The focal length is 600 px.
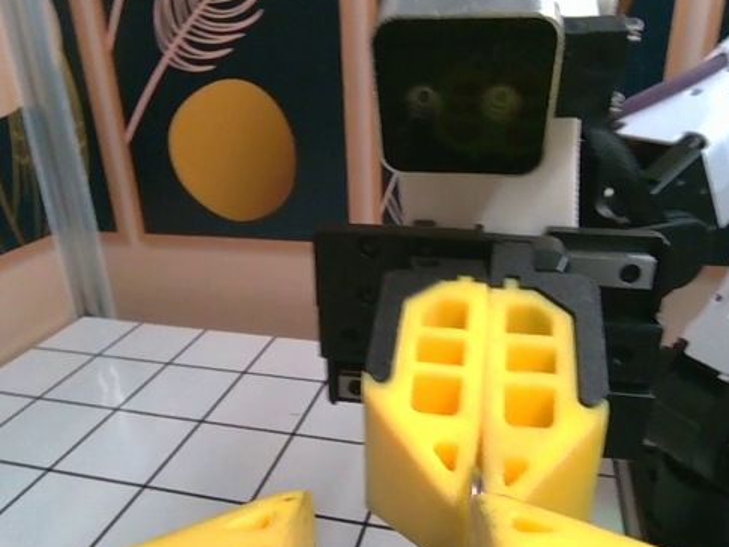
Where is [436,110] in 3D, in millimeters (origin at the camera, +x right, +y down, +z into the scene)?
(18, -40, 147)

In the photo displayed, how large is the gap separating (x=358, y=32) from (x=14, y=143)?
1.540 feet

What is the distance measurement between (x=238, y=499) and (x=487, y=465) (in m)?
0.43

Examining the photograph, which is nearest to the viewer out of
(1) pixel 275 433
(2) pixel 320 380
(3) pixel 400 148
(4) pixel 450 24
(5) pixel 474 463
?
(5) pixel 474 463

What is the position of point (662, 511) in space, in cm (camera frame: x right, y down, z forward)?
(21.8, 17.4, 41.7)

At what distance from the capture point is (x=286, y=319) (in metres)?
0.84

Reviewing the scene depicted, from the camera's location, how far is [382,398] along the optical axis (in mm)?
121

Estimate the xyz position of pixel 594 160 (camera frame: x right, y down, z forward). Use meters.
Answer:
(0.093, -0.046, 0.240)

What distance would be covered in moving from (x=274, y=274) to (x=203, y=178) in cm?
15.7

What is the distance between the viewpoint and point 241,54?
0.73 meters

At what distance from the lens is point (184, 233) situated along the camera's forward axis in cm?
84.0

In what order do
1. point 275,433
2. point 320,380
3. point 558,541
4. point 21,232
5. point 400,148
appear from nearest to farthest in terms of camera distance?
point 558,541 → point 400,148 → point 275,433 → point 320,380 → point 21,232

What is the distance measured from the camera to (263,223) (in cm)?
80.2

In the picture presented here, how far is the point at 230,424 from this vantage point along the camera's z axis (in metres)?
0.59

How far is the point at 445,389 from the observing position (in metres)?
0.12

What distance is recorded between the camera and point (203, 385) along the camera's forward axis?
0.67 metres

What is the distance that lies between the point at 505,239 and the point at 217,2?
2.191 feet

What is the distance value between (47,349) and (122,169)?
0.853ft

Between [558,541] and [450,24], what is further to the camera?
[450,24]

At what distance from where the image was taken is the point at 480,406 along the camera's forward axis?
120mm

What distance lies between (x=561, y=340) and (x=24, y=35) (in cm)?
85.5

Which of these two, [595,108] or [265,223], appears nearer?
[595,108]
